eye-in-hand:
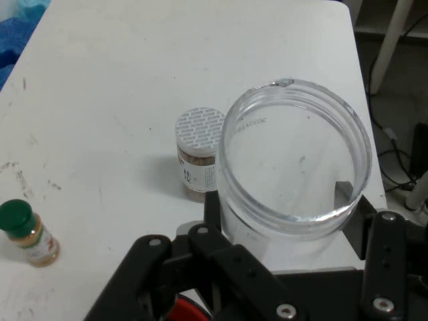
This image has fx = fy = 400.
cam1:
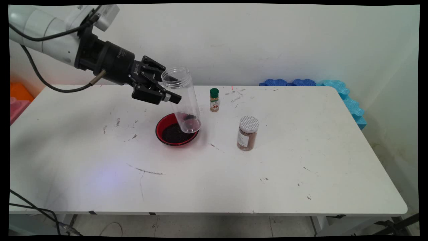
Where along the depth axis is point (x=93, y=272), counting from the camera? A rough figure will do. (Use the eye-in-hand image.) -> Maybe 0.48 meters.
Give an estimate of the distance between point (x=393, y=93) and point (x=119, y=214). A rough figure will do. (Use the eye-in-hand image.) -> About 1.20 meters, straight-line.
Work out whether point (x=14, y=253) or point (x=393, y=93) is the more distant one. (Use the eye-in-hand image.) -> Point (x=393, y=93), I'd say.
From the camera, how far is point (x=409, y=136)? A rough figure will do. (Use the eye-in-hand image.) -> Around 1.31 meters.
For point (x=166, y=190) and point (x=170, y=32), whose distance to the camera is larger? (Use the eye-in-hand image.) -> That would be point (x=170, y=32).
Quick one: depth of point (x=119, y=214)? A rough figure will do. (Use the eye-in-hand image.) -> About 0.53 meters from the camera.
